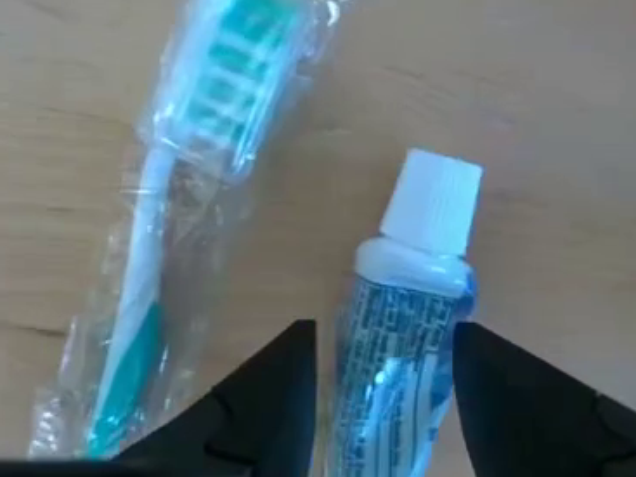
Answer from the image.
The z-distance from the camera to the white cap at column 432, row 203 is 4.1 inches.
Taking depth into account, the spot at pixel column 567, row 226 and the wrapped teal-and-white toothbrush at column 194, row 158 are 3.1 inches apart.
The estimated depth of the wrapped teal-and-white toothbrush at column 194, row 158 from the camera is 4.5 inches.
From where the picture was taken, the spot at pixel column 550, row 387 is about 3.0 inches away.
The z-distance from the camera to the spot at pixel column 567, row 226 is 4.7 inches.
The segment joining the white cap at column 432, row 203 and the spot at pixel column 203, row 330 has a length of 2.2 inches.
